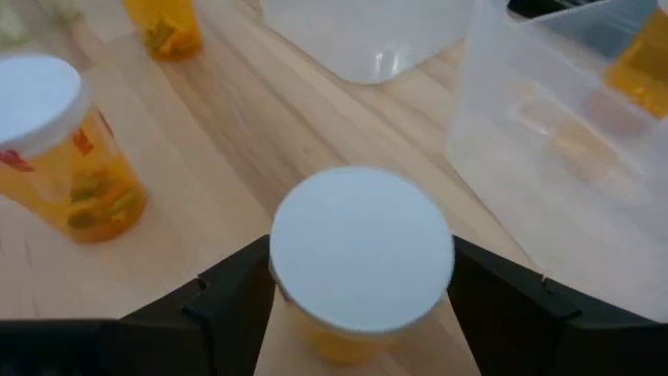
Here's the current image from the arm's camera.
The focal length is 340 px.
**Width of the white-capped bottle located at (360, 265) please.
(a) 4.5 centimetres
(b) 17.7 centimetres
(c) 8.9 centimetres
(d) 35.2 centimetres**
(a) 4.5 centimetres

**camera to the white-capped bottle located at (360, 265) distance pls
(a) 8.0 centimetres
(b) 4.8 centimetres**
(a) 8.0 centimetres

